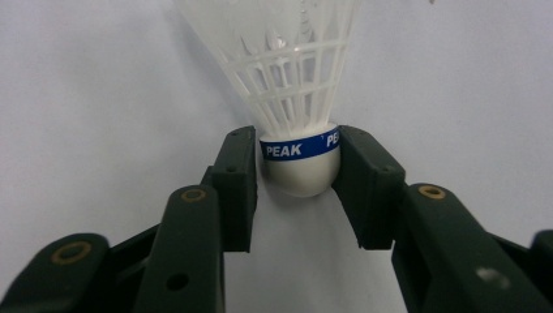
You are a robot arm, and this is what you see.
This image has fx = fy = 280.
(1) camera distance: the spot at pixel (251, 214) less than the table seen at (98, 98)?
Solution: Yes.
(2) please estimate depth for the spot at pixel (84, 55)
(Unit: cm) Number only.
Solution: 11
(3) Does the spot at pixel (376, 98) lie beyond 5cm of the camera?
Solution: Yes.
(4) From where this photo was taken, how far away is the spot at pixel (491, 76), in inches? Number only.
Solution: 4
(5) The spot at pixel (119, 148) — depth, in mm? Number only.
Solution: 111
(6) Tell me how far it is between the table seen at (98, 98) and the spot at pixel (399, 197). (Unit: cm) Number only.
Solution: 11
